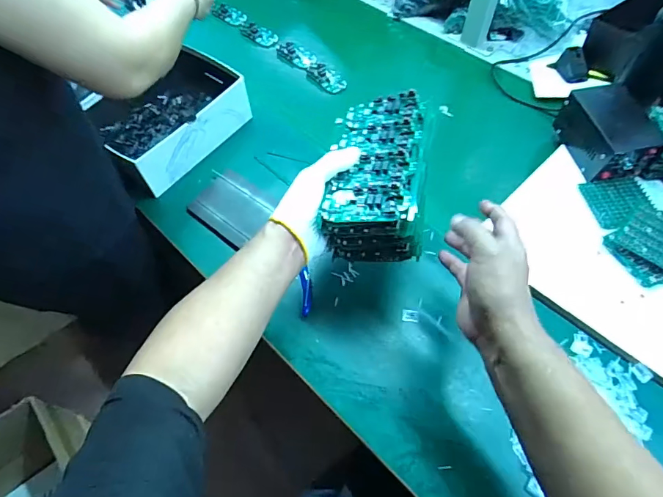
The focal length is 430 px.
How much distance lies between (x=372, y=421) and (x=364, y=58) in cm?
81.2

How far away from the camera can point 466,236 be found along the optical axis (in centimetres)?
41.2

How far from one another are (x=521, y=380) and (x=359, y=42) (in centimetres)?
86.5

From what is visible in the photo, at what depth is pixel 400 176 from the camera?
1.553 ft

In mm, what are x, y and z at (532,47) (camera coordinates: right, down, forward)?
(391, -394, 867)

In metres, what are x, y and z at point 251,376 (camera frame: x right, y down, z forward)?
(-0.236, 0.371, 1.234)

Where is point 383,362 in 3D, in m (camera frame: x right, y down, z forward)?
(0.066, 0.149, 0.567)

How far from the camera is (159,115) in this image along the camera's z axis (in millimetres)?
786

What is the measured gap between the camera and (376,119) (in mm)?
540

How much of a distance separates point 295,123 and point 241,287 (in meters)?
0.437

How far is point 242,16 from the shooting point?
99.0 cm

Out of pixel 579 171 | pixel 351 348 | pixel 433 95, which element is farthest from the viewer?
pixel 433 95

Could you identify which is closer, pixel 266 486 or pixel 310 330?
pixel 310 330

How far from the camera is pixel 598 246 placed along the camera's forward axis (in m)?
0.636

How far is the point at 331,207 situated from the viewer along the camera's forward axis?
0.488 meters

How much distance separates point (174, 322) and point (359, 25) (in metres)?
0.834

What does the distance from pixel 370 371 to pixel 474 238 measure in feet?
0.813

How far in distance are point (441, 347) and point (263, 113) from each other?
536 millimetres

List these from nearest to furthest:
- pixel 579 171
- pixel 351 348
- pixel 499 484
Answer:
pixel 499 484 < pixel 351 348 < pixel 579 171

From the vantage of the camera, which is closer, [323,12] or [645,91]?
[645,91]

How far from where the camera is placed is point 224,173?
0.708 metres

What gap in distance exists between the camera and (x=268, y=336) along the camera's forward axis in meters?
0.577

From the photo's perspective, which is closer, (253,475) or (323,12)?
(323,12)
